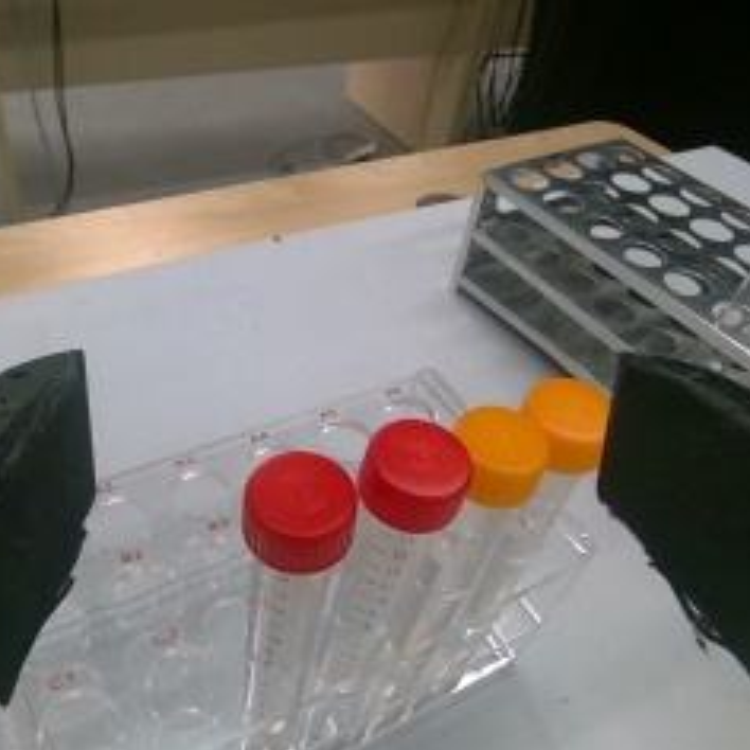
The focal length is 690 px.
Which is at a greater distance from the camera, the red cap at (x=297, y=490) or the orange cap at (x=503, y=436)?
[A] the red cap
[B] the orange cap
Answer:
B
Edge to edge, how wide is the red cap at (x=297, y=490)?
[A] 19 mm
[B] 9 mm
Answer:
A
